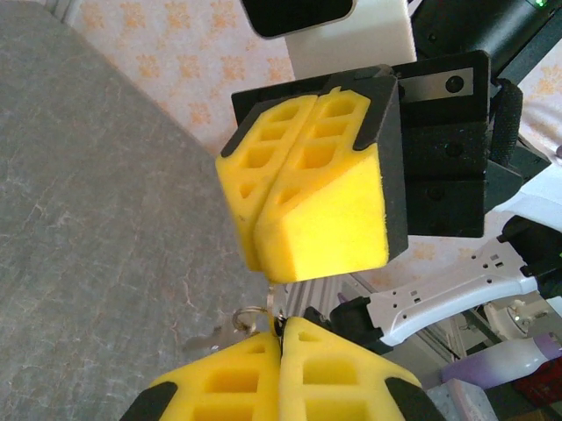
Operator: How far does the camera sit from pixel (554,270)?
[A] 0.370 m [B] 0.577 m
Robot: [A]
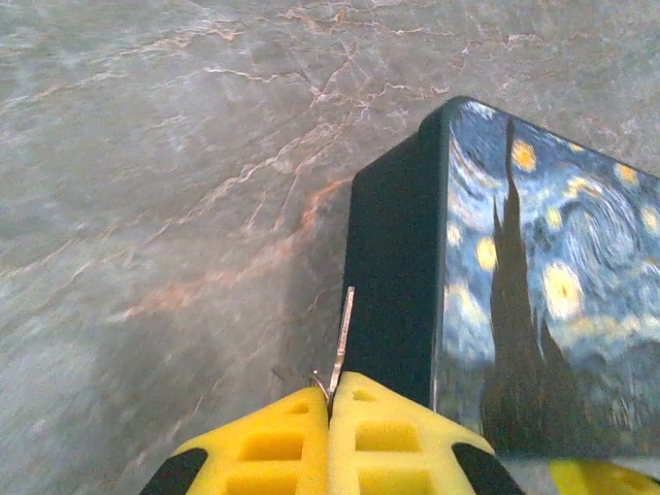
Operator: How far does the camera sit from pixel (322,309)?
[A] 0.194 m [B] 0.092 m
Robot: [A]
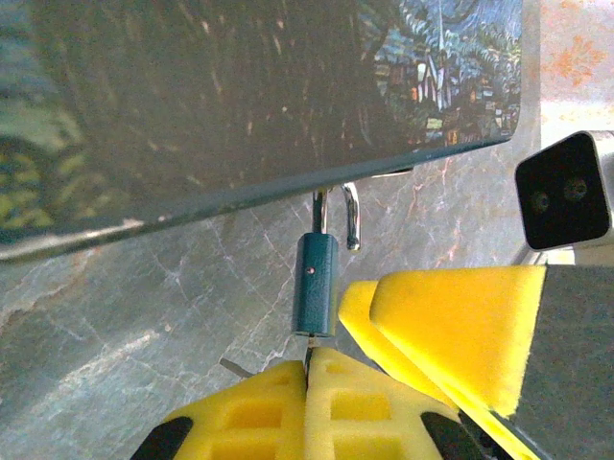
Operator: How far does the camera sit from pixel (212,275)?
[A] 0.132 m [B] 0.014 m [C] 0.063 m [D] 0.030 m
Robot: [A]
